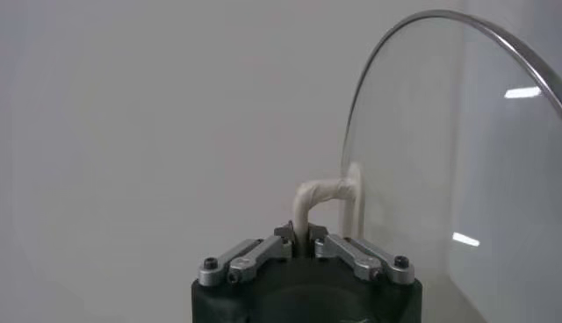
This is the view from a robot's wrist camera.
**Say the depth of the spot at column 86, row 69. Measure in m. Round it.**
around 0.54 meters

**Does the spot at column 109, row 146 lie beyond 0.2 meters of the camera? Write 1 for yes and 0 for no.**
1

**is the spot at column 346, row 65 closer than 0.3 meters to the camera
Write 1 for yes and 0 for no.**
0

